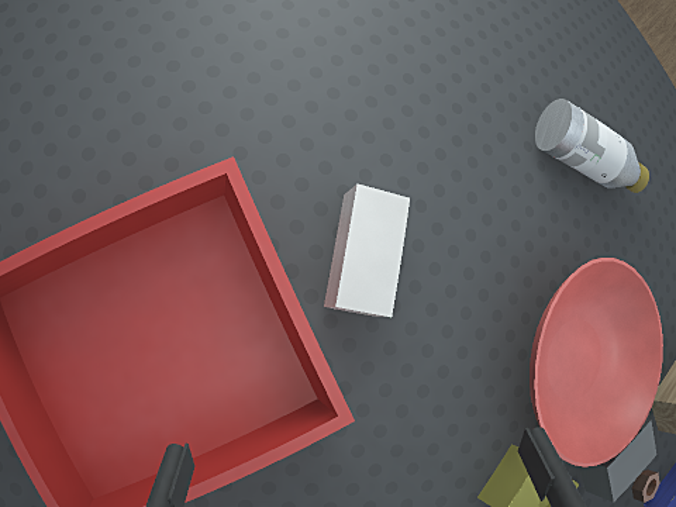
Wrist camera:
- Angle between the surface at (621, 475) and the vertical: 90°
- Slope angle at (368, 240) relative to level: 0°
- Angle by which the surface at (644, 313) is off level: 59°
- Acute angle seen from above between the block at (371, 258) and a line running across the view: 80°
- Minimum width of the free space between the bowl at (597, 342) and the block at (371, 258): 4.5 in
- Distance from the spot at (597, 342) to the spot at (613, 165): 6.5 in
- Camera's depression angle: 73°
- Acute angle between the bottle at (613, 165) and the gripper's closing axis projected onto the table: 17°
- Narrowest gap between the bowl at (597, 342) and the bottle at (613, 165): 3.1 in
